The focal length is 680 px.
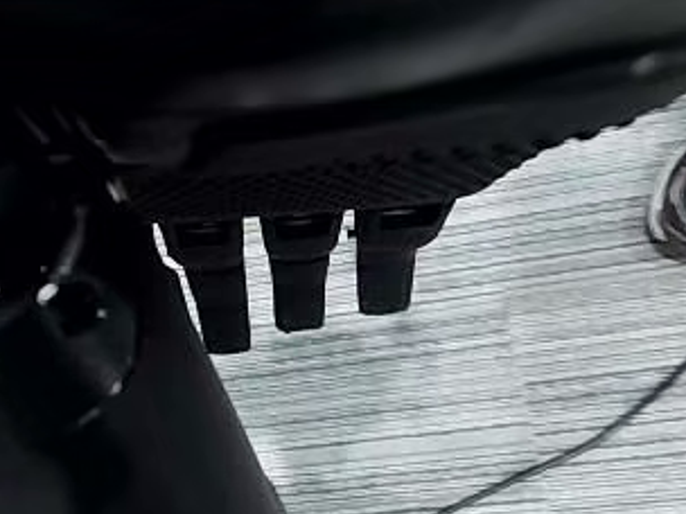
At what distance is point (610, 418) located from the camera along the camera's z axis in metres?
0.560

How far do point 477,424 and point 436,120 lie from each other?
522 millimetres

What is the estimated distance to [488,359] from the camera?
1.895 feet

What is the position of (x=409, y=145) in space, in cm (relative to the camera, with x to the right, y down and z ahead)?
(0.6, -1.0, 7.0)

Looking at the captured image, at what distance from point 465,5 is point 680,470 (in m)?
0.573

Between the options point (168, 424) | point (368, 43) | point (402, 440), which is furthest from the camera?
point (402, 440)

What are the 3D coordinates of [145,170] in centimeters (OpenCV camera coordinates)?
(-1.9, -0.9, 6.7)

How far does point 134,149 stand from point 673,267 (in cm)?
60.8

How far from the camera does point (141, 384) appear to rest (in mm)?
77

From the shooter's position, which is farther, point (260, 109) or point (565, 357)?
point (565, 357)

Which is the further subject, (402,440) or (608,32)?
(402,440)

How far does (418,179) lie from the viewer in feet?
0.254

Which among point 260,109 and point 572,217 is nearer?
point 260,109

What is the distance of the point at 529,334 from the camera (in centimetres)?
58.5

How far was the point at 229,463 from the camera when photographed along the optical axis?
0.293ft

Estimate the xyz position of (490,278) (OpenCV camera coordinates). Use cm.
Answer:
(11.9, 2.1, 60.3)

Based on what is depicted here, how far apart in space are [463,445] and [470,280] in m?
0.138

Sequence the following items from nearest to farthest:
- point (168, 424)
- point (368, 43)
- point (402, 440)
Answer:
point (368, 43), point (168, 424), point (402, 440)

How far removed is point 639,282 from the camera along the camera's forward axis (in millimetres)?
599

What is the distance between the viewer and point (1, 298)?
0.065 meters

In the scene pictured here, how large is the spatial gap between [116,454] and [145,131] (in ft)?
0.120

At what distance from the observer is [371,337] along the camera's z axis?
584 millimetres
